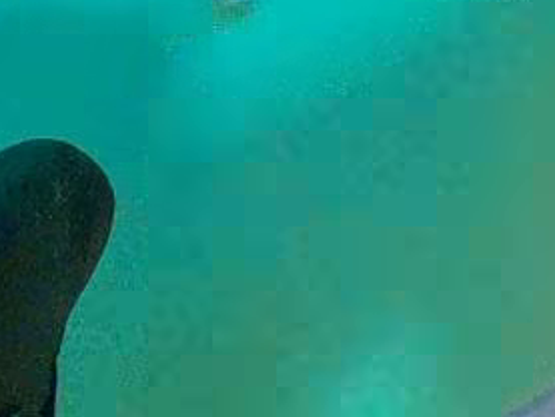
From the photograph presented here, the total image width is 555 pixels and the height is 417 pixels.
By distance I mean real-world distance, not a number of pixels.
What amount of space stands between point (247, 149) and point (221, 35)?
3.4cm

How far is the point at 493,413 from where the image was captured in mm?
332

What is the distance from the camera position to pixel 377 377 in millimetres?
287

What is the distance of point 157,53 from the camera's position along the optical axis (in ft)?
0.603

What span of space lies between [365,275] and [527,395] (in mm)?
122

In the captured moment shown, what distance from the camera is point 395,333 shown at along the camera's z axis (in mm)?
277

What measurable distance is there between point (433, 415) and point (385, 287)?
0.259 feet

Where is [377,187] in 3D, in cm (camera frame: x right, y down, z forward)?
(2.9, -0.6, 23.5)

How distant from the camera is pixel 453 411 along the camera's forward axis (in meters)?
0.319

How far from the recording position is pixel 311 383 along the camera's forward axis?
27.3 cm

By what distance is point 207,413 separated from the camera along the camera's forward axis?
10.27 inches

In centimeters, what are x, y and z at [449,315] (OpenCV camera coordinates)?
(5.9, 3.6, 28.2)

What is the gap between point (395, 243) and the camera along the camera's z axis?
0.251m

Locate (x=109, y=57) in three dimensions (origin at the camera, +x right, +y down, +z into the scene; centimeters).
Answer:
(-3.7, -3.4, 18.0)

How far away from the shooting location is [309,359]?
0.266 m
